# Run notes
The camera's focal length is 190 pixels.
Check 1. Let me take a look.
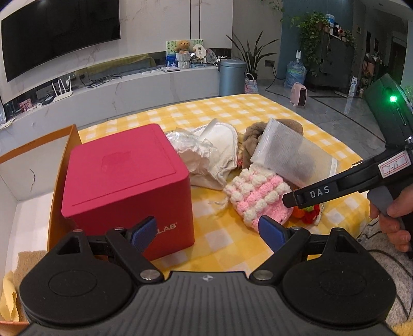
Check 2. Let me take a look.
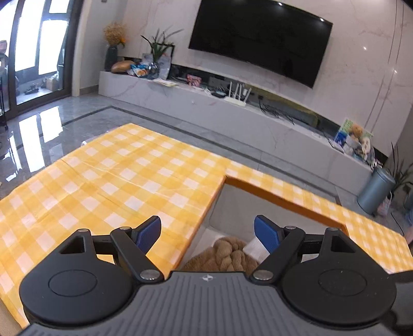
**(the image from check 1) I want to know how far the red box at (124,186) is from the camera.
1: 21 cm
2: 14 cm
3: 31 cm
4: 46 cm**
2

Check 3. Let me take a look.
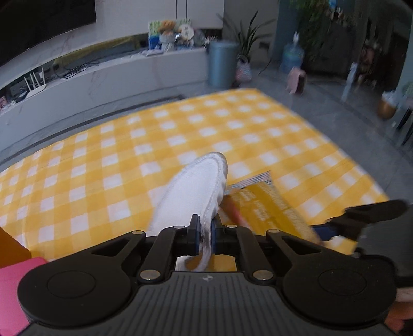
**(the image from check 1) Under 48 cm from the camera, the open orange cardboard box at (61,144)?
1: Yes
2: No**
1

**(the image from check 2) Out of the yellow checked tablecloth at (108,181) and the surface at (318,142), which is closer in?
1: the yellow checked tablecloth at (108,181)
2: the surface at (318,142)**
1

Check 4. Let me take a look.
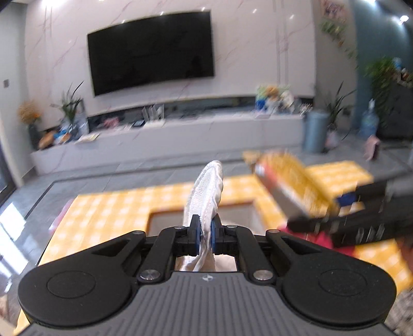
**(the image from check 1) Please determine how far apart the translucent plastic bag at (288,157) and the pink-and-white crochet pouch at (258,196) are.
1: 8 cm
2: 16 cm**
1

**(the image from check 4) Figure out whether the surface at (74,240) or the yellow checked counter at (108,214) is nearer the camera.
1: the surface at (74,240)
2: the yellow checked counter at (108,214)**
1

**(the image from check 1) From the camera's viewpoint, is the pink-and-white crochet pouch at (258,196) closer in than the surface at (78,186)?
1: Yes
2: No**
2

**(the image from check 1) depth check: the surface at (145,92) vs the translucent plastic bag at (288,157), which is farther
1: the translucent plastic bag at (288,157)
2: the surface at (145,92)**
2

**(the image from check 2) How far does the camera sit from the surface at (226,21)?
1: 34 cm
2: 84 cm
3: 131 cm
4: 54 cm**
3

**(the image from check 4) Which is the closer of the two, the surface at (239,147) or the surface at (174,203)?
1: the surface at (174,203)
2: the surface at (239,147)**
1

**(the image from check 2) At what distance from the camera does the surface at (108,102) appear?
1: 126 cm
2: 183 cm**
2

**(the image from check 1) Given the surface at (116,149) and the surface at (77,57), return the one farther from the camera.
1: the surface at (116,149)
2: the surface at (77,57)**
2

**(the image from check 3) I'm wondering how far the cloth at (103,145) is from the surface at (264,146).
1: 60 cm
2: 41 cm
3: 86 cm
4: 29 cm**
4

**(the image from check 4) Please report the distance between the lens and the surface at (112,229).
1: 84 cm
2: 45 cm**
2

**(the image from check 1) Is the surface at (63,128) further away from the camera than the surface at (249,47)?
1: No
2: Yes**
1

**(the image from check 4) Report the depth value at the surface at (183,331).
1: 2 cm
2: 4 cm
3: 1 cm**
2

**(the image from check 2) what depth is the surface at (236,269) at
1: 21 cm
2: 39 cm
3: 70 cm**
1

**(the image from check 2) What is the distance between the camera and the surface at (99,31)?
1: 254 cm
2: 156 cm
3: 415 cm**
2

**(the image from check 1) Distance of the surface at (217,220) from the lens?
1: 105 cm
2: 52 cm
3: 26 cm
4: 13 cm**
3

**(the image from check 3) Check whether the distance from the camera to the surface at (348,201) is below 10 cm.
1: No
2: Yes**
1

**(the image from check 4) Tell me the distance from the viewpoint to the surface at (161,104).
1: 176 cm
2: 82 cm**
1

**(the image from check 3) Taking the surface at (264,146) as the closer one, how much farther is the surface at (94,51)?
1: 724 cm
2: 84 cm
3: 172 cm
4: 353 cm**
2

